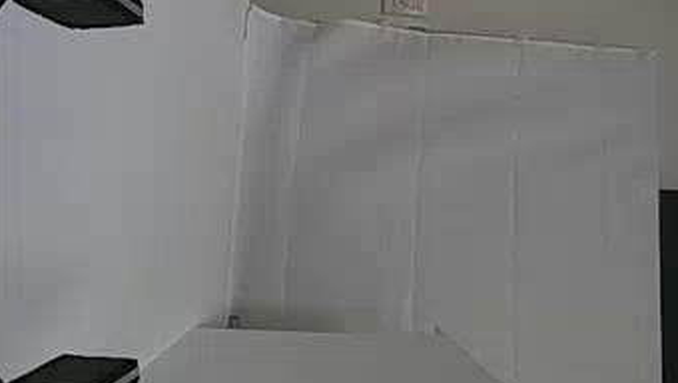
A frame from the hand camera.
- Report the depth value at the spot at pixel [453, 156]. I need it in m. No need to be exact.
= 0.98
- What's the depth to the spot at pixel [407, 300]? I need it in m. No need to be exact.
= 0.95
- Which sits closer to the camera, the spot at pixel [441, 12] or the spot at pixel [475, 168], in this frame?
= spot at pixel [475, 168]
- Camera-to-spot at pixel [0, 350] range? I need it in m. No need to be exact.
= 0.27
